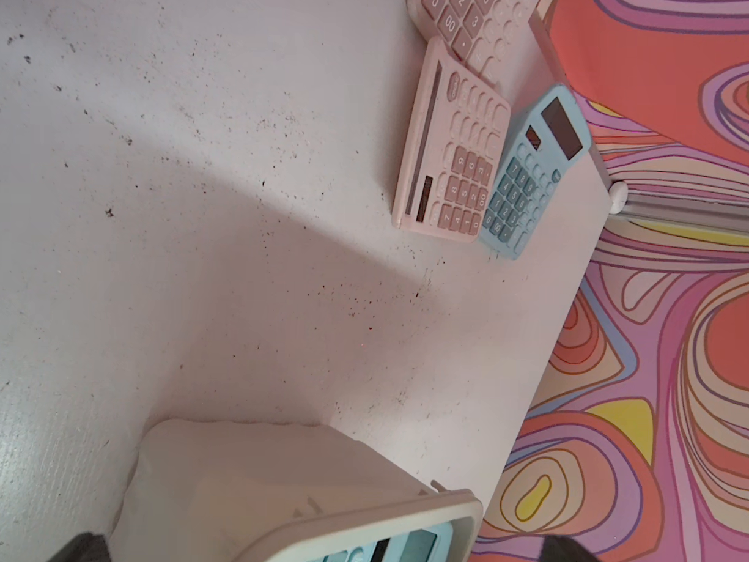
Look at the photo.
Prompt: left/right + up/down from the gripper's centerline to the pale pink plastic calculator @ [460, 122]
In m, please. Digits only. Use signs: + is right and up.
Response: (0.091, 0.078)

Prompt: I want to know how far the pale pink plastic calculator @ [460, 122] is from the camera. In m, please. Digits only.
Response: 0.326

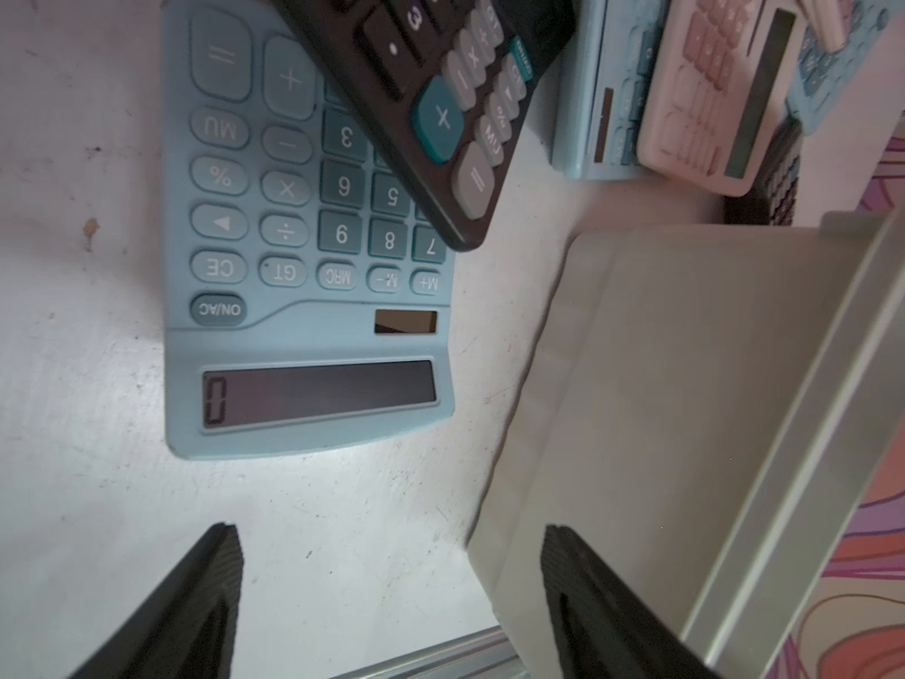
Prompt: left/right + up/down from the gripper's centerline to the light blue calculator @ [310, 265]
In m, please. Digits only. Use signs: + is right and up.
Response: (-0.040, 0.044)

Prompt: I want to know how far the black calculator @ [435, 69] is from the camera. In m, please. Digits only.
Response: 0.115

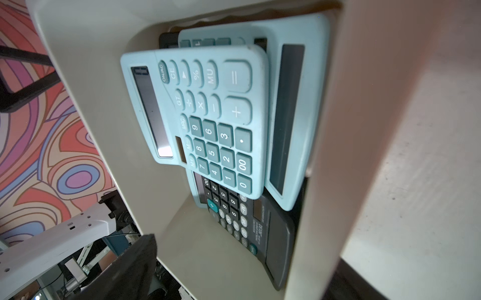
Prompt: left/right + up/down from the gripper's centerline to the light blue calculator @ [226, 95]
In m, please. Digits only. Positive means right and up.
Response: (-0.005, 0.067)

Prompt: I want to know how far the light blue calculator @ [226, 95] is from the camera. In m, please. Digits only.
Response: 0.120

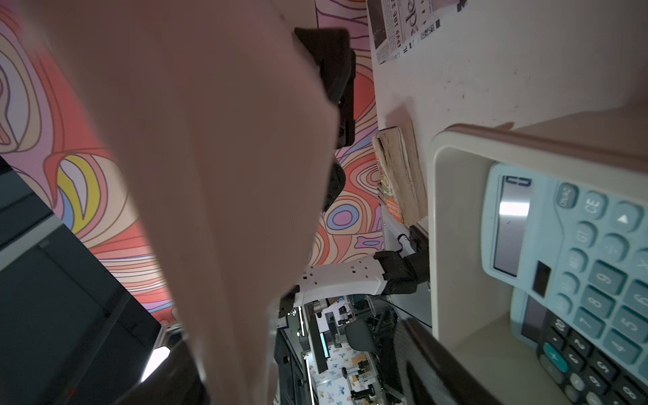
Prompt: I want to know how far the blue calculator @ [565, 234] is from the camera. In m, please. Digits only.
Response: 0.159

